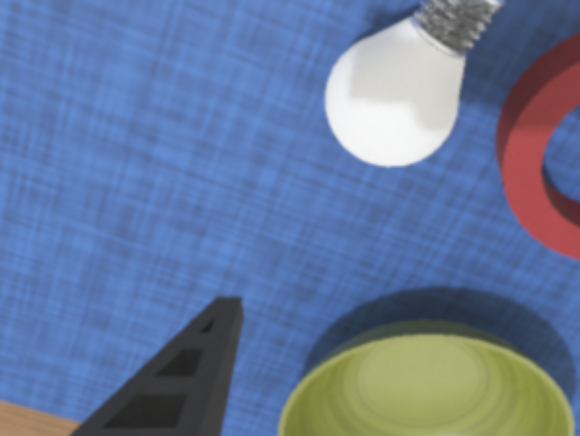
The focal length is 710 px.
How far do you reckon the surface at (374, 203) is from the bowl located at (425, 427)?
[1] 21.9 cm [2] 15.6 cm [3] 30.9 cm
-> 2
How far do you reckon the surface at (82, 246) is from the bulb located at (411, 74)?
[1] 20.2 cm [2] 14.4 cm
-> 1
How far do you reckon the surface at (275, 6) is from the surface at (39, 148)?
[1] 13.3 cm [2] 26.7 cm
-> 1
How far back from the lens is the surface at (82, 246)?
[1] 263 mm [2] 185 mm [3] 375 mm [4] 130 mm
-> 3
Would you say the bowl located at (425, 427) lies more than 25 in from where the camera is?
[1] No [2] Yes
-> 1
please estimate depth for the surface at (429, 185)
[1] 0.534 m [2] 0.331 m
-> 2
